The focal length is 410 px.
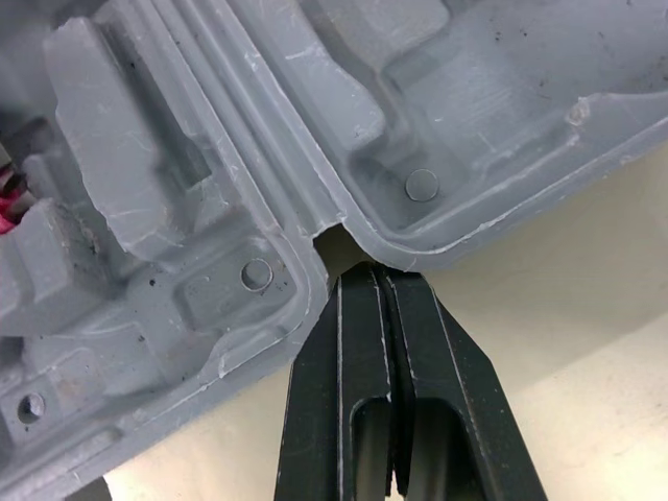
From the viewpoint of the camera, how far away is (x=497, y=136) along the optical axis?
10.0 cm

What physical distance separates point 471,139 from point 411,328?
0.185ft

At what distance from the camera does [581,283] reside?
0.10m

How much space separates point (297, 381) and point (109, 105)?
0.09 meters

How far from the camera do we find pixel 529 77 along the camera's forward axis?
0.10m

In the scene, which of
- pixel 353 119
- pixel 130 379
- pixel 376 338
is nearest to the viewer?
pixel 376 338

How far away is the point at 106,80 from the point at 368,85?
0.07 meters

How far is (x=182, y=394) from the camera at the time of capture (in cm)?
9.5

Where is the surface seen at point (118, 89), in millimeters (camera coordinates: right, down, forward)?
(-55, -40, 102)

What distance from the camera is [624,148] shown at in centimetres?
7.7

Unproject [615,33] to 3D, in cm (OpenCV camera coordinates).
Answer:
(6.6, -5.1, 9.6)

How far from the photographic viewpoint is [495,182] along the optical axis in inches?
3.53

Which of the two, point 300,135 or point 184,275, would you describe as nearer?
point 300,135

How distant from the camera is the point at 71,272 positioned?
0.10 meters

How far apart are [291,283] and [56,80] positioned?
3.20 inches

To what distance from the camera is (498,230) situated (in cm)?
8.2

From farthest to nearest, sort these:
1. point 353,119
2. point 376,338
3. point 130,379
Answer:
point 130,379, point 353,119, point 376,338

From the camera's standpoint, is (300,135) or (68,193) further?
(68,193)

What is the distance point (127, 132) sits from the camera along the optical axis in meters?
0.10

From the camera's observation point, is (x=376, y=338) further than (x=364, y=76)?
No

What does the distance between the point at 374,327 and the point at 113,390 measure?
81 millimetres

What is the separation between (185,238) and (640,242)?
109 mm

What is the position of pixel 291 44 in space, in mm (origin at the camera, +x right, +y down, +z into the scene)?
(-10, -47, 94)
